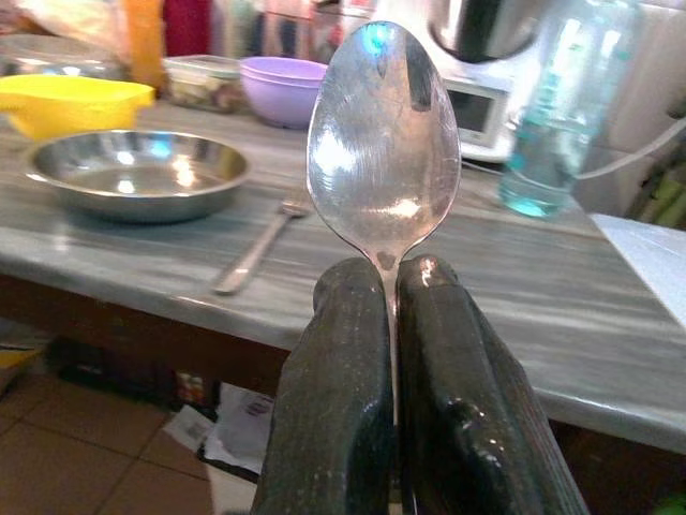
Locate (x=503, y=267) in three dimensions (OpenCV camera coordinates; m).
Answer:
(0.121, 0.011, 0.329)

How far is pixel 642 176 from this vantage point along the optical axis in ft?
2.621

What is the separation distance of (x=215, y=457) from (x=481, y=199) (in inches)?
21.06

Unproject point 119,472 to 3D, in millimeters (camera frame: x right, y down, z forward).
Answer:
(-441, 430, 847)

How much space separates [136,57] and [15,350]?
783 millimetres

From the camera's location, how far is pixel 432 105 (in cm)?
11.7

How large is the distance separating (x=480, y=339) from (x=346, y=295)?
0.023 metres

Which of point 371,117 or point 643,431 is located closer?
point 371,117

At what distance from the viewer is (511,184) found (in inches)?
17.74

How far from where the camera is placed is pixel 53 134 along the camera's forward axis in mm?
359

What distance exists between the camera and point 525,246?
37.2 cm

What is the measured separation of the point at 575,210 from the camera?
19.00 inches

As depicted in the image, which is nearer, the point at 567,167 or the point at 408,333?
the point at 408,333

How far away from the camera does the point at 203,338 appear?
25.3cm

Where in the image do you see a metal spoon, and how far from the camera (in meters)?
(383, 141), 0.116 meters

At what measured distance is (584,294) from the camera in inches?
12.20

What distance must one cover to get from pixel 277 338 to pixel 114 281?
98 millimetres

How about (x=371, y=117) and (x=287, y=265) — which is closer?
(x=371, y=117)
